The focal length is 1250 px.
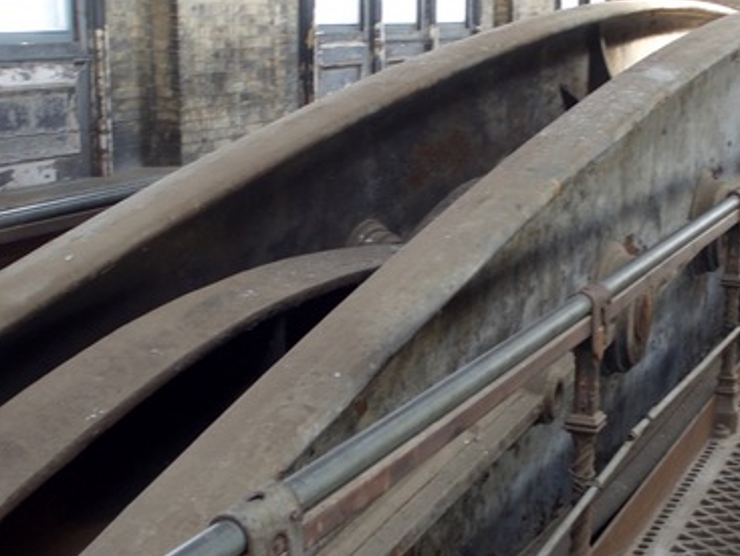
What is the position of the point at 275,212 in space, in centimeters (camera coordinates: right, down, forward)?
(-26, -18, 347)

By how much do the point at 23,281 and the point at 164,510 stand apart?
1.02 meters

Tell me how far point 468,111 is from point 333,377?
80.3 inches

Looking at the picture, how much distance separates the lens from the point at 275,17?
9333mm

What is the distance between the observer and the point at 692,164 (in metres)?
3.79

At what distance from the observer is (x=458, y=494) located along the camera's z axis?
8.57 ft

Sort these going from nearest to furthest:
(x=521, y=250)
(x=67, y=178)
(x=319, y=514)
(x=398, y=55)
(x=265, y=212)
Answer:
(x=319, y=514) < (x=521, y=250) < (x=265, y=212) < (x=67, y=178) < (x=398, y=55)

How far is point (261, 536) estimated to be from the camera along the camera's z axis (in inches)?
53.3

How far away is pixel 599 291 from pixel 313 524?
0.97m

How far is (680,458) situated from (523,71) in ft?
5.48

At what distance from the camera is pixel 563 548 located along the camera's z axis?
10.5 feet

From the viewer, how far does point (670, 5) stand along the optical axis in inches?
213

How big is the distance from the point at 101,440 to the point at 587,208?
130 centimetres

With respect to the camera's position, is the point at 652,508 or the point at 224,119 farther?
the point at 224,119

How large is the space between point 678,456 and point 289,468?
146 cm

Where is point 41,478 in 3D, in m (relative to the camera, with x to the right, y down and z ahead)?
(-0.62, 0.38, 2.37)

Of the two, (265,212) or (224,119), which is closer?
(265,212)

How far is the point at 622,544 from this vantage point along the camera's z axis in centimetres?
284

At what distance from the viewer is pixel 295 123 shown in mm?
3562

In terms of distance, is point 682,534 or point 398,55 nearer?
point 682,534

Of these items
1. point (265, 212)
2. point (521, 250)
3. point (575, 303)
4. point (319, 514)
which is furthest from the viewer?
point (265, 212)

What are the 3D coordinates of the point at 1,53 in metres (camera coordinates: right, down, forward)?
(-2.12, -1.29, 7.27)

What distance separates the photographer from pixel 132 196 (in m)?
3.37
